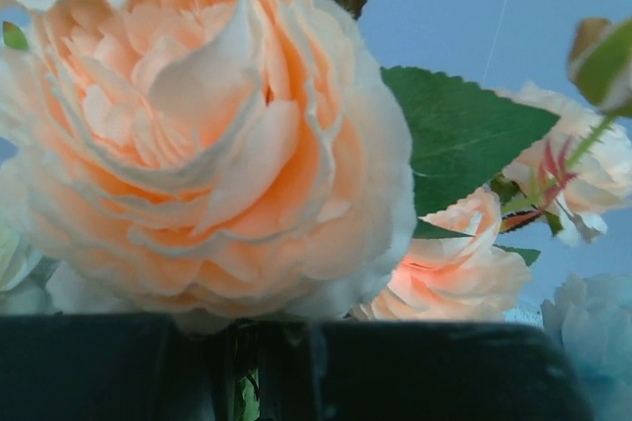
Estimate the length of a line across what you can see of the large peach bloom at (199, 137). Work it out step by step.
True span ≈ 6.5 cm
Edges: (19, 151), (405, 122)
Apparent span = √((405 − 19)² + (151 − 122)²) = 387 px
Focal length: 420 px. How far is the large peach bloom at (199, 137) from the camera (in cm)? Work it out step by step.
Depth = focal length × true span / apparent span = 420 × 6.5 / 387 = 7.1 cm
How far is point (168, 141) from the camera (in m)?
0.07
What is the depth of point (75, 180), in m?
0.07
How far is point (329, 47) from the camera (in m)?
0.07
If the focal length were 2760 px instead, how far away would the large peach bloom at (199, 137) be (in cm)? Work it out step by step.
Depth = focal length × true span / apparent span = 2760 × 6.5 / 387 = 46.4 cm
